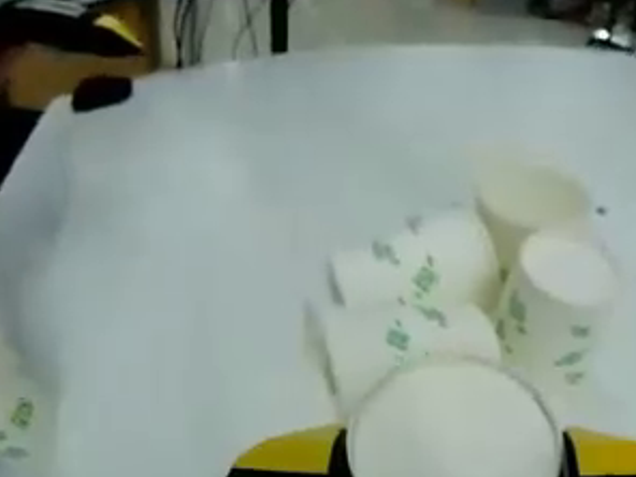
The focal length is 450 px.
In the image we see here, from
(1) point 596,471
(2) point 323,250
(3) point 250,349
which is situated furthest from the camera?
(2) point 323,250

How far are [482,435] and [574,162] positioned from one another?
16.76 inches

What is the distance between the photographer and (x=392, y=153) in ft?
1.447

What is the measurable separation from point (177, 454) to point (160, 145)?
348 mm

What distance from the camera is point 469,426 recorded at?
9.9 centimetres

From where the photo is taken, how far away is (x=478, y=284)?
240 mm

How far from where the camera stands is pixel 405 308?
211 millimetres

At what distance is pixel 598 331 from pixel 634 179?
1.021ft

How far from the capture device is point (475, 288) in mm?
240

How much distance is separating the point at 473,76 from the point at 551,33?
4.277 metres

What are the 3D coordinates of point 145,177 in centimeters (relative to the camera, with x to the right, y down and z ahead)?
(-17.5, -5.8, 42.7)

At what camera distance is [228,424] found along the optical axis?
0.230 metres

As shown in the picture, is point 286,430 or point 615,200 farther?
point 615,200

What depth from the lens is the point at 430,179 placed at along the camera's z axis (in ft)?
1.321

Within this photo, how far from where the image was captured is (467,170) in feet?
1.361

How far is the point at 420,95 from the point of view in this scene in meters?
0.563

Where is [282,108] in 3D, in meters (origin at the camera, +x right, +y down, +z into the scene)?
(-0.048, -0.154, 0.535)

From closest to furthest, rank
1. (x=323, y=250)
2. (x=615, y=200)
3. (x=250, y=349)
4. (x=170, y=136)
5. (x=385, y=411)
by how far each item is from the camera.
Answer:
(x=385, y=411) < (x=250, y=349) < (x=323, y=250) < (x=615, y=200) < (x=170, y=136)

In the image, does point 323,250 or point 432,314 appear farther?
point 323,250

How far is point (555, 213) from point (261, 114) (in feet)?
1.248

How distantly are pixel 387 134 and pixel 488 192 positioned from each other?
0.241 m

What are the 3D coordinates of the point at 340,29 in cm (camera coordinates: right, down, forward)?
(11.1, -177.2, 360.6)
